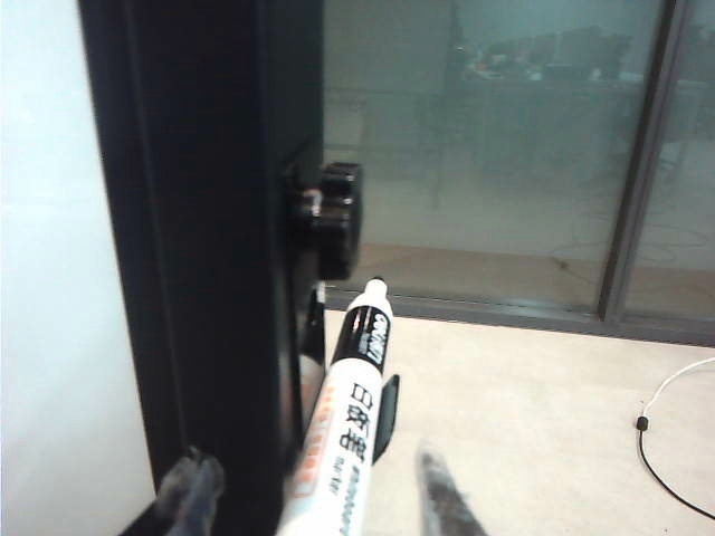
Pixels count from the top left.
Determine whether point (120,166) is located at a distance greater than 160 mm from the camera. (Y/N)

N.

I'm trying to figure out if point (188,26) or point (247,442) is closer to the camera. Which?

Point (188,26).

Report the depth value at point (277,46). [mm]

64 mm.

